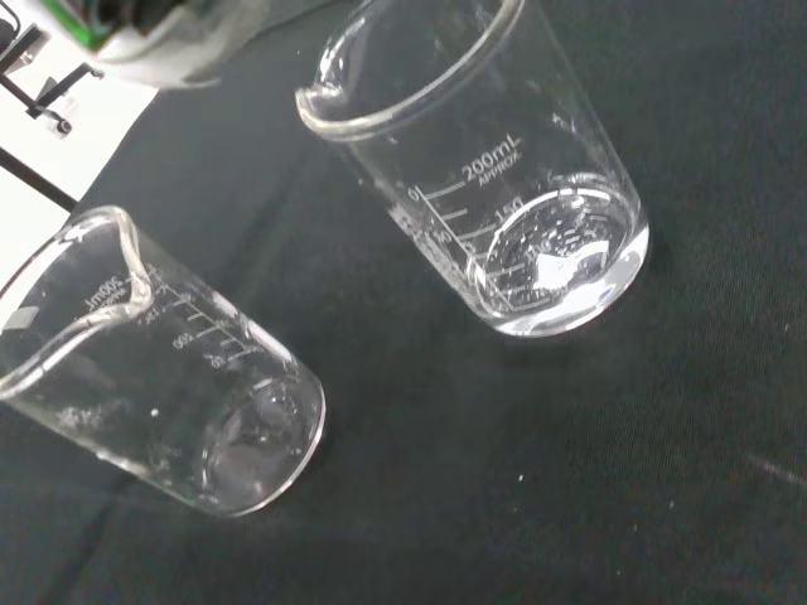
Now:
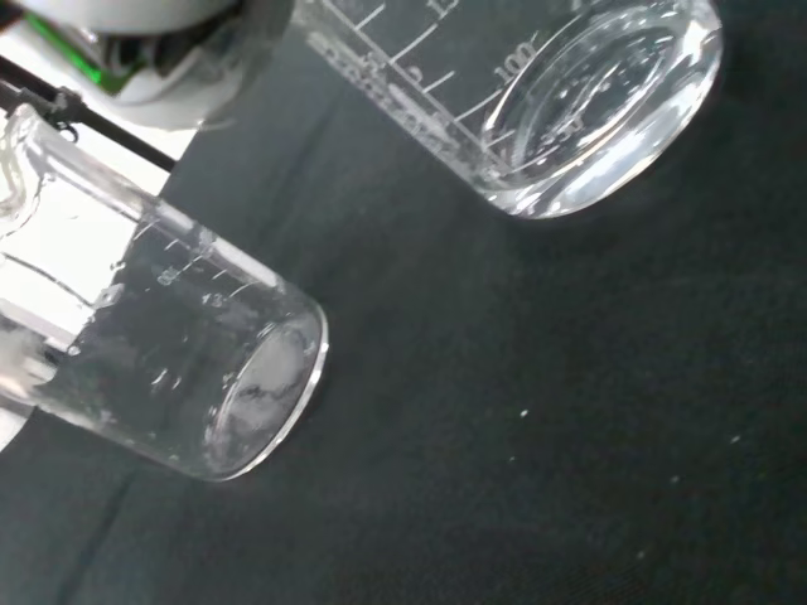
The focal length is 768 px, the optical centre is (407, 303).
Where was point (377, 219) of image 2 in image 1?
[358, 306]
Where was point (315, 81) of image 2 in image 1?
[261, 157]
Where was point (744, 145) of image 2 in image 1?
[665, 312]
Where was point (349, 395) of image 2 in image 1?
[356, 452]
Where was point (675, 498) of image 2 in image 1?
[636, 539]
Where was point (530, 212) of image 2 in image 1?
[509, 330]
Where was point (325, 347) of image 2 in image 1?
[324, 410]
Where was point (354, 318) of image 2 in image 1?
[349, 388]
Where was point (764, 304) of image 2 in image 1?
[685, 422]
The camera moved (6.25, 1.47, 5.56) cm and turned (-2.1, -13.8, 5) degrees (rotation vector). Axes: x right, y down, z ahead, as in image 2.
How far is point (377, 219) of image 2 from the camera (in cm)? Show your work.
In image 1: (358, 306)
Lens distortion: small
With the camera's turn undone = (358, 306) rotated by (2.1, 13.8, -5) degrees = (543, 274)
Disparity in x = 543 - 377 = 166 px
Pixels from centre = 543 - 407 = 136 px
Depth = (focal length * move right - pixels from centre * move ahead) / disparity = (768 * 6.25 - 136 * 5.56) / 166 = (4800 - 756.16) / 166 = 4043.84 / 166 = 24.4 cm
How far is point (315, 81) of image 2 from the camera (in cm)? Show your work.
In image 1: (261, 157)
Lens distortion: small
With the camera's turn undone = (261, 157) rotated by (2.1, 13.8, -5) degrees = (434, 136)
Disparity in x = 434 - 315 = 119 px
Pixels from centre = 434 - 407 = 27 px
Depth = (focal length * move right - pixels from centre * move ahead) / disparity = (768 * 6.25 - 27 * 5.56) / 119 = (4800 - 150.12) / 119 = 4649.88 / 119 = 39.1 cm
